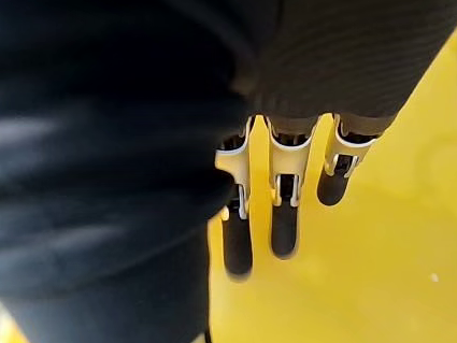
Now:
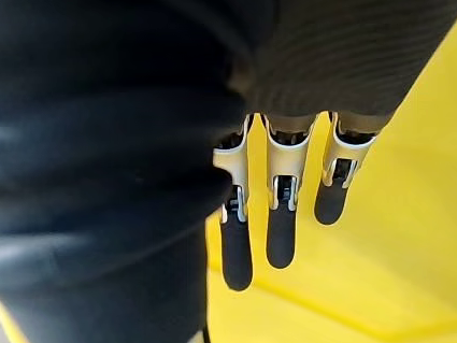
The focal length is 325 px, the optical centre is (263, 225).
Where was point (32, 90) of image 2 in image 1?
on the gripper
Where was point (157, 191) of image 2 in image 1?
on the gripper
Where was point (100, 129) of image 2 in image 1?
on the gripper
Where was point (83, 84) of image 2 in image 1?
on the gripper
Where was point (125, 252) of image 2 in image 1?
on the gripper
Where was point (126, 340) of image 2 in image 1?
on the gripper
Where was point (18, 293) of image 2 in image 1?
on the gripper
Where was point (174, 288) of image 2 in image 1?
on the gripper
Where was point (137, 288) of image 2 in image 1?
on the gripper
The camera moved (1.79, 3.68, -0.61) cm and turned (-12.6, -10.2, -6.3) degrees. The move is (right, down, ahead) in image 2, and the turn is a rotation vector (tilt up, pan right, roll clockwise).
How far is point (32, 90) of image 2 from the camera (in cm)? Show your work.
Match in image 1: it moves with the camera, so can't triangulate
Depth ≈ 3.9 cm
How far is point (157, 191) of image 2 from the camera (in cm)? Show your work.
Match in image 1: it moves with the camera, so can't triangulate
Depth ≈ 5.1 cm
